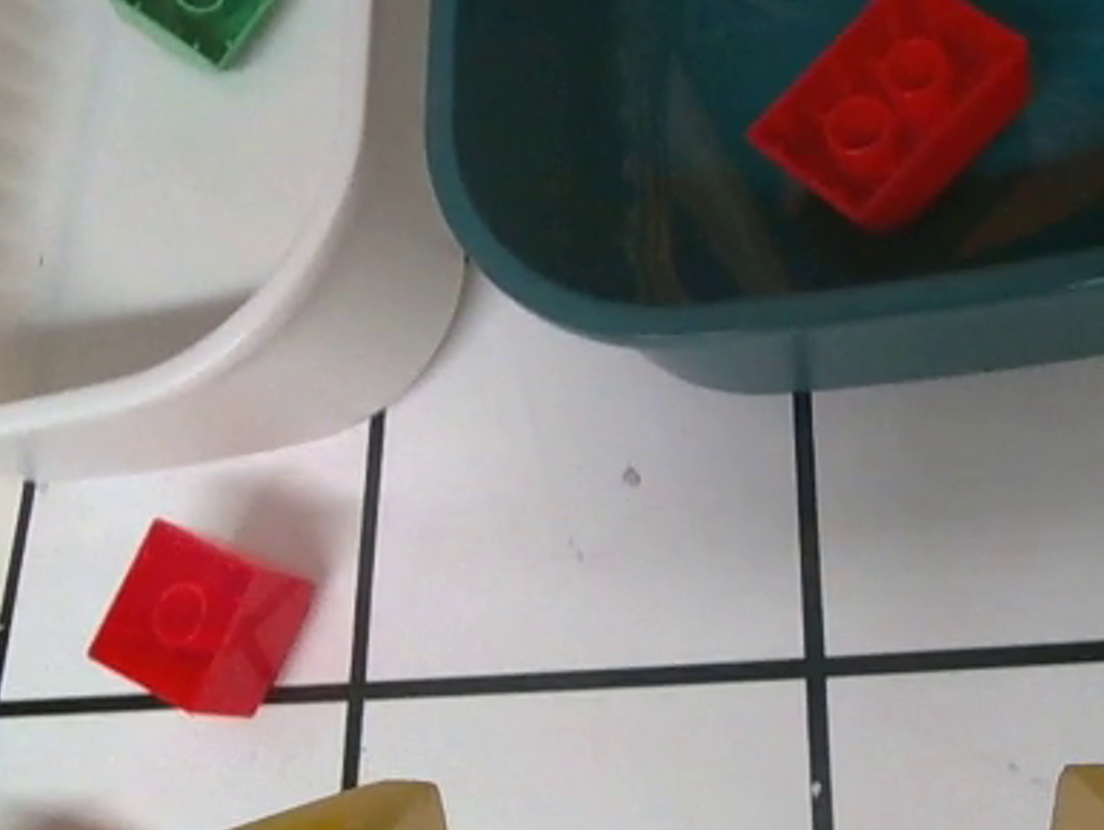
Would the red lego at [922, 78] get closer to the centre if the camera's view shifted left?
no

Does the left side of the frame lie nearer to the red lego at [922, 78] than the right side does?
no

